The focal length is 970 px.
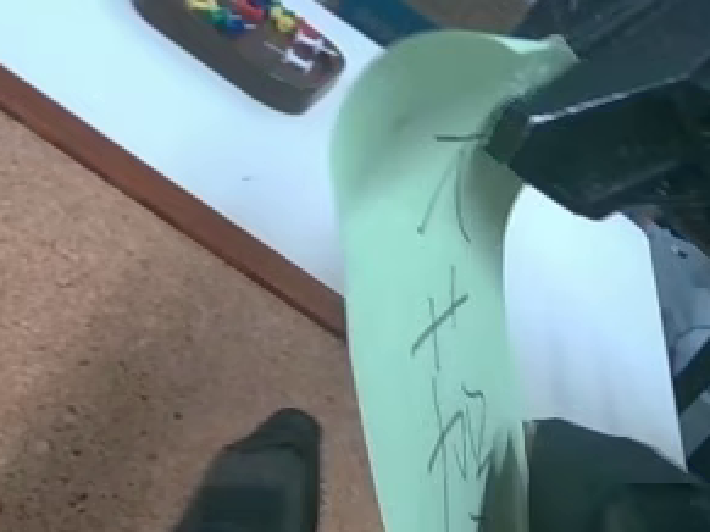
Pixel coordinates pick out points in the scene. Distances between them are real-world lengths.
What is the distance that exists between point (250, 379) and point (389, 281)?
15.3 centimetres

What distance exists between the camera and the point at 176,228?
27.4 centimetres

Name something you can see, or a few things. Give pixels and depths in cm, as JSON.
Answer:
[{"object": "note", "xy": [452, 340], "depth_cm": 9.2}]

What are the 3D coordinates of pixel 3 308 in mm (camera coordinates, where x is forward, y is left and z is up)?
(208, 76, -9)

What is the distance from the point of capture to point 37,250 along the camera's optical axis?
0.231m

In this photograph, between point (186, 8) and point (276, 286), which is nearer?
point (276, 286)

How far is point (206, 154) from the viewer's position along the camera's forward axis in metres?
0.364

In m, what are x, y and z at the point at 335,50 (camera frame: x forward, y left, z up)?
(0.498, 0.010, 0.108)

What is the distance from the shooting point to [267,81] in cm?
42.9

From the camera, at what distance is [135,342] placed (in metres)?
0.224

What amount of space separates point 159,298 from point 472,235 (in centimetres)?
15.6

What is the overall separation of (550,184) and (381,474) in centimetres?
3.7

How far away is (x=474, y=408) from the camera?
0.091 metres

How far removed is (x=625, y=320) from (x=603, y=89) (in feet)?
1.342

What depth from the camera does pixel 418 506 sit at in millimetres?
81

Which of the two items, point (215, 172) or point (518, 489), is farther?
point (215, 172)

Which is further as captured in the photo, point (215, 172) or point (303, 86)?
point (303, 86)

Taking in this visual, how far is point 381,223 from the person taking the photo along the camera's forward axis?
9.1cm
